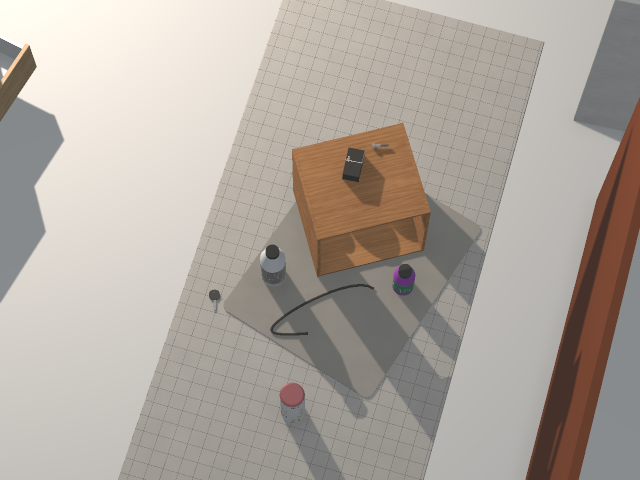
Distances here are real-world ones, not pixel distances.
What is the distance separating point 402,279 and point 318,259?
0.188 meters

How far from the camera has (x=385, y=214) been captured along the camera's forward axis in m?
3.525

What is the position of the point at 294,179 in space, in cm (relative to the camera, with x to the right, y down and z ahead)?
(-5.6, -13.3, 369.1)

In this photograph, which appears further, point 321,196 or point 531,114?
point 531,114

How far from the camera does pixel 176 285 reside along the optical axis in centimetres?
459.1

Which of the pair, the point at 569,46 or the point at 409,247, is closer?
the point at 409,247

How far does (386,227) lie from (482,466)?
3.117 ft

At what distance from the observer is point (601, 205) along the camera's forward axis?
4.389 meters

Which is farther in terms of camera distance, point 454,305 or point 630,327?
point 630,327

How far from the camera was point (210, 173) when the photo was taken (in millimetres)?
4709

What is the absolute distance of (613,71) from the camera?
4448 mm

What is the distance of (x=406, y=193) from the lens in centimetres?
354.2

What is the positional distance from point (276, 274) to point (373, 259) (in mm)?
233

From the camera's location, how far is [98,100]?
4.787m

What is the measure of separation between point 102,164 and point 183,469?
1383 mm

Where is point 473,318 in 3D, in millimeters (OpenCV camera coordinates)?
(418, 214, 4561)

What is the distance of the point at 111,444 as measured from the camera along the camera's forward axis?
14.542 ft
